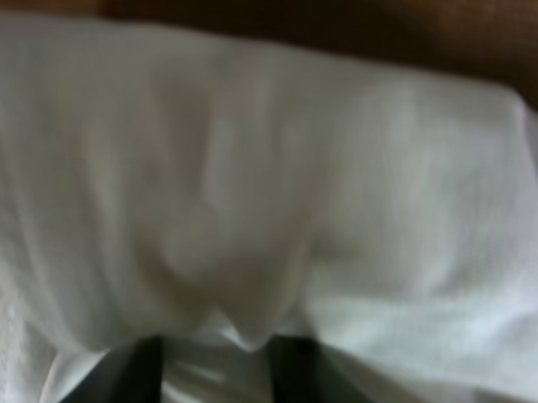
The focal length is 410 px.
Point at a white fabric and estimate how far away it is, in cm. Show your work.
Position in the image: (231, 212)
Endpoints: (250, 349), (286, 47)
Size in the image = √((286 - 250)² + (349 - 47)²) = 304 px
Physical size ≈ 6.3 cm
Depth = focal length × physical size / size in the image = 410 × 6.3 / 304 = 8.5 cm
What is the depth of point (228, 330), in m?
0.087
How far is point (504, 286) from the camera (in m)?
0.085
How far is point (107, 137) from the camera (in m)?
0.082
